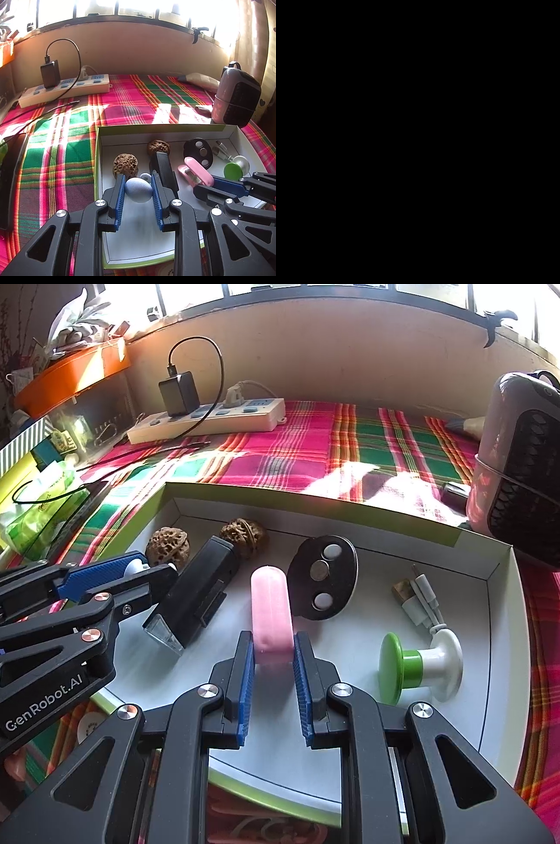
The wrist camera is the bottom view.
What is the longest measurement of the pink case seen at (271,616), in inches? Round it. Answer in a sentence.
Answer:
Along its longest axis, the pink case seen at (271,616) measures 2 in.
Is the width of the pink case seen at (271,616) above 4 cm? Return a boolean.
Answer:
False
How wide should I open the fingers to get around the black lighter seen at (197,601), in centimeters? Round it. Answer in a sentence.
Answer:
For the black lighter seen at (197,601), the width is 3 cm.
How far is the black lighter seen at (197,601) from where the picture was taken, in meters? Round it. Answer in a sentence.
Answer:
The black lighter seen at (197,601) appears at a camera distance of 0.13 m.
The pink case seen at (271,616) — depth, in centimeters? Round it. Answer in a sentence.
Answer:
From where the picture was taken, the pink case seen at (271,616) is about 12 cm away.
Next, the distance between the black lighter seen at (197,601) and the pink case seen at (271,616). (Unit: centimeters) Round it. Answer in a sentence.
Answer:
The segment joining the black lighter seen at (197,601) and the pink case seen at (271,616) has a length of 4 cm.
